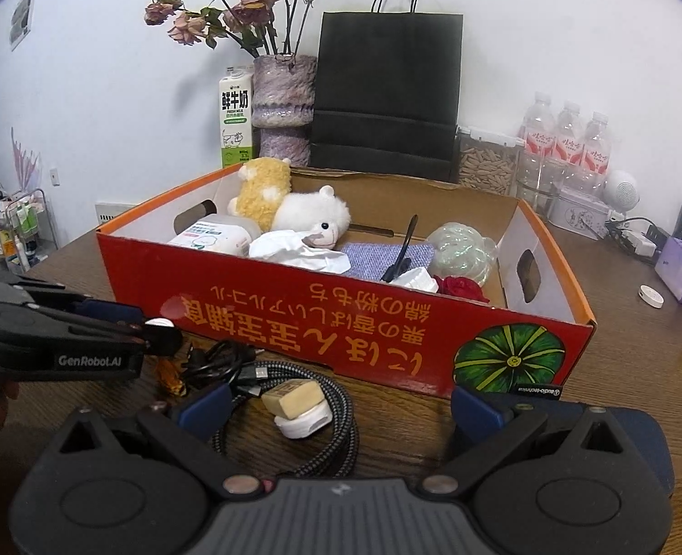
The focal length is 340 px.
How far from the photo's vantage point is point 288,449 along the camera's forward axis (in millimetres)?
154

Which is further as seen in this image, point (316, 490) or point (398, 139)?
point (398, 139)

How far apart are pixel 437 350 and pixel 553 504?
0.13m

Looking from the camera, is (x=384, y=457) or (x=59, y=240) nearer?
(x=384, y=457)

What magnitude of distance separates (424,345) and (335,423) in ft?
0.20

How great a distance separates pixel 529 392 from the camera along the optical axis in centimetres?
15.3

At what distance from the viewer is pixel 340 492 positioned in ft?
0.17

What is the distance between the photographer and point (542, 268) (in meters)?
0.22

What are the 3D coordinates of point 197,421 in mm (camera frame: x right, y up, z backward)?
(-45, -44, -92)

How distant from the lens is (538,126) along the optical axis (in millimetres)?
503

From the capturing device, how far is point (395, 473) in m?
0.14

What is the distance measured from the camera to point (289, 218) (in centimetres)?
31.9

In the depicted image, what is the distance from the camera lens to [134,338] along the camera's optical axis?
13.9 centimetres

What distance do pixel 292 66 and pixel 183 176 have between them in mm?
505

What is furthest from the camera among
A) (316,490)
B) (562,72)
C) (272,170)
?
(562,72)

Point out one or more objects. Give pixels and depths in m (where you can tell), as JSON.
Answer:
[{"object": "white plug", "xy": [303, 424], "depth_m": 0.147}, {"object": "braided cable", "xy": [336, 432]}]

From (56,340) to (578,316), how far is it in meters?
0.24

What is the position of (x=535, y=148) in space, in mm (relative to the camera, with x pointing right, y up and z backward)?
(343, 236, -499)
